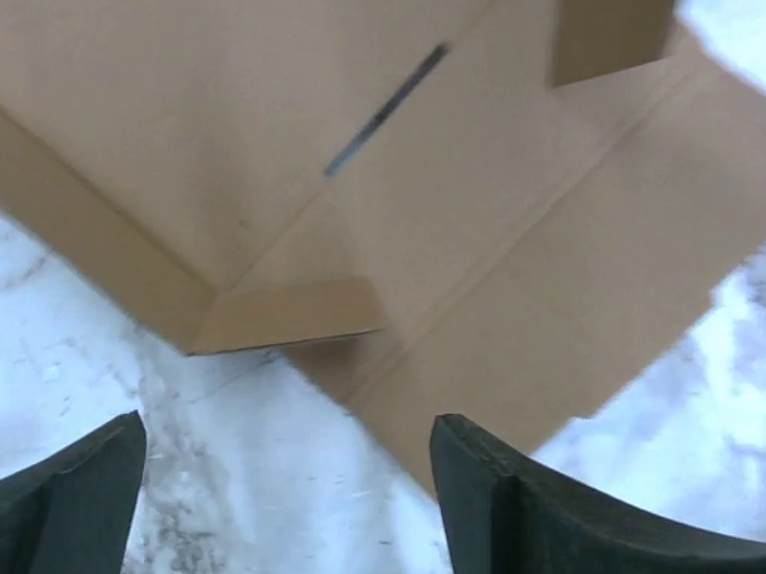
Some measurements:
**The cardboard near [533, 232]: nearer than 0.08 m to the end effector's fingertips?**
No

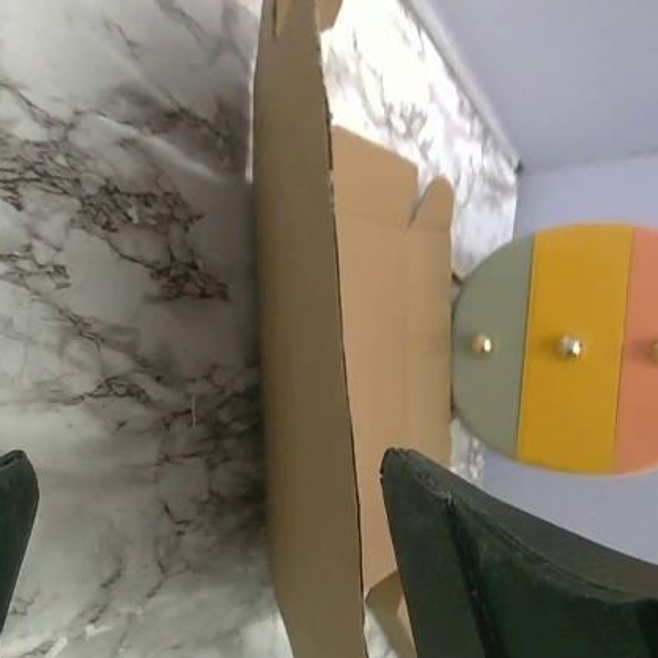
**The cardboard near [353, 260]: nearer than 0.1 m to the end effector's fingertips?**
No

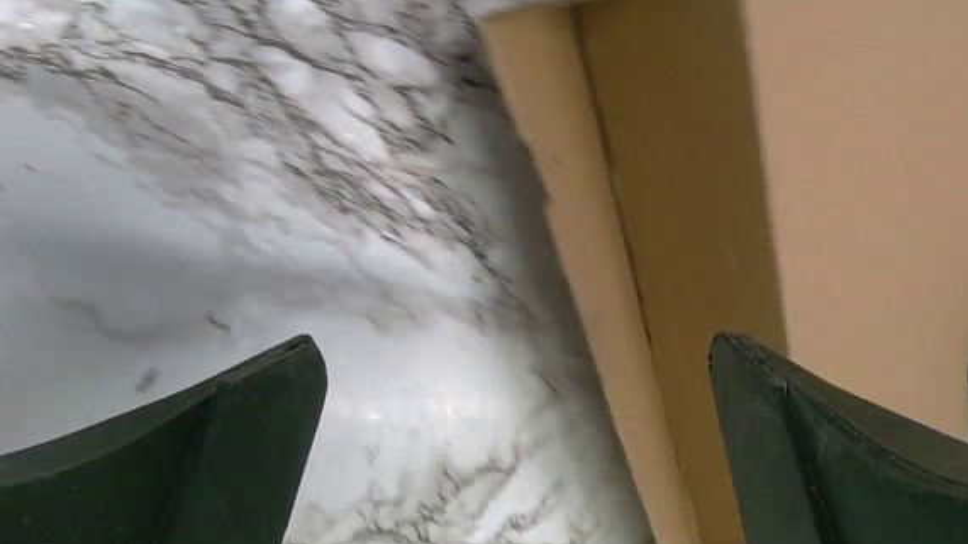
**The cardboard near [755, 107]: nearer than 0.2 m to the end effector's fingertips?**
Yes

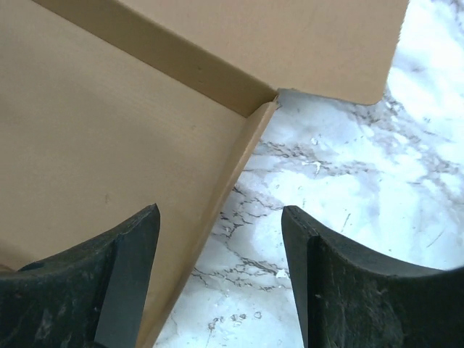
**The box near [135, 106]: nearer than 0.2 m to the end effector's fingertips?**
Yes

